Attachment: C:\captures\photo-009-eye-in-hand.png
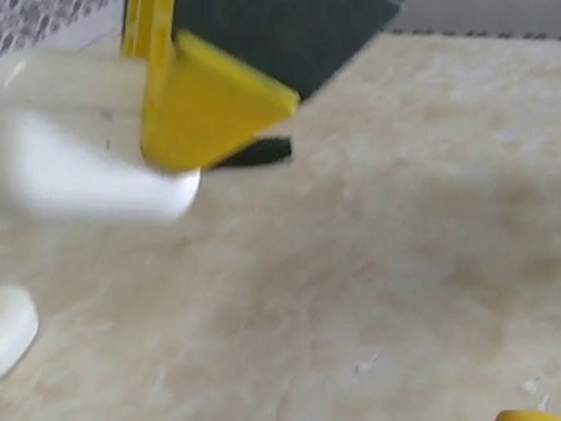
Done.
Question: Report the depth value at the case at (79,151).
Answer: about 15.0 centimetres

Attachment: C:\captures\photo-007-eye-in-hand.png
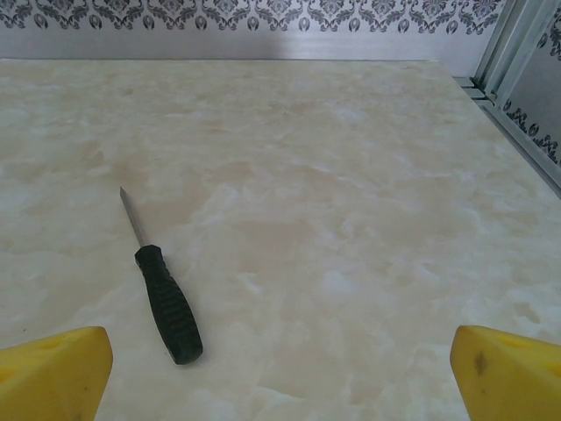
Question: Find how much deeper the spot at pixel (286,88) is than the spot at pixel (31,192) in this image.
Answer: about 12.5 centimetres

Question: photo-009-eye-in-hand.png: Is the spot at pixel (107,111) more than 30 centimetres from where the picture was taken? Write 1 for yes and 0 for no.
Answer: 0

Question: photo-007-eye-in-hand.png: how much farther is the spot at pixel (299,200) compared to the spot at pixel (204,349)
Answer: about 7.9 centimetres

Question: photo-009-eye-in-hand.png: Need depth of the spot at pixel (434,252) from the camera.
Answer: about 38.0 centimetres

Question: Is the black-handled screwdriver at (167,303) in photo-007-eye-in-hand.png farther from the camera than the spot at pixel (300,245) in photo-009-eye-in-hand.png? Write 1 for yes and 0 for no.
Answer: 0

